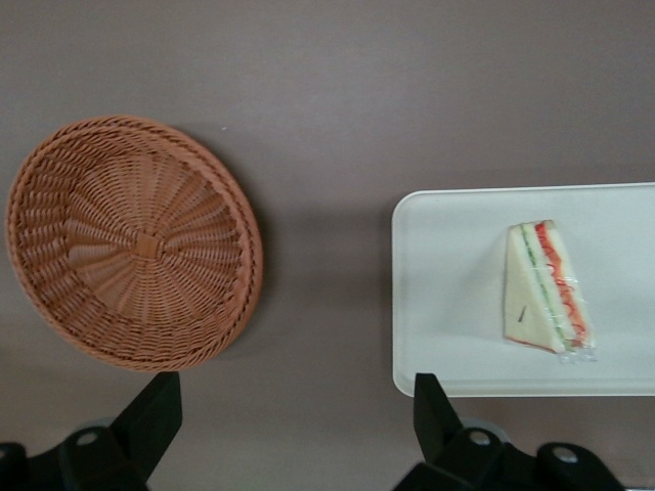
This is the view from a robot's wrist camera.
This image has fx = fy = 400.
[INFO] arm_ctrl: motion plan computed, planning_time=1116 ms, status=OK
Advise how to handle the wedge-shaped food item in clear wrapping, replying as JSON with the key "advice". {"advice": "Grip it gently across its sides with light force, since it is soft and could be squashed."}
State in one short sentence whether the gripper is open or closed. The gripper is open.
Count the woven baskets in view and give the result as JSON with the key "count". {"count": 1}
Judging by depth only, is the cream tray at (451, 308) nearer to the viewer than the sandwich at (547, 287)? No.
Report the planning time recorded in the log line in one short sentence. The planning time was 1116 ms.
